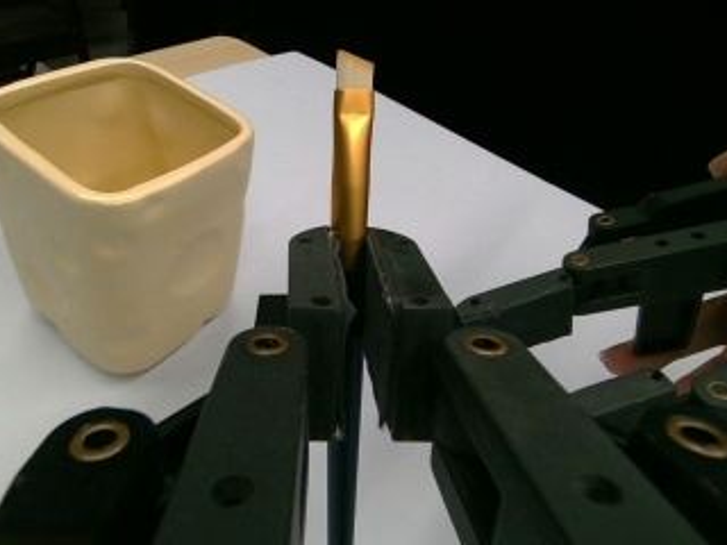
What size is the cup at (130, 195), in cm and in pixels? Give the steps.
True size ≈ 13.0 cm
Opposite edges: (90, 62), (177, 346)
Apparent size = √((177 − 90)² + (346 − 62)²) = 297 px
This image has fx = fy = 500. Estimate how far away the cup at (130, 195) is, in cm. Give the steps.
Distance from the camera = focal length × true size ÷ apparent size = 500 × 13.0 ÷ 297 = 21.9 cm
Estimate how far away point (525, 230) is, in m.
0.385
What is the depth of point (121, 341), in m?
0.206
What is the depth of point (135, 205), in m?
0.159
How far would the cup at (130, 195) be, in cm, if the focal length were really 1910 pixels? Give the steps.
Distance from the camera = focal length × true size ÷ apparent size = 1910 × 13.0 ÷ 297 = 83.6 cm
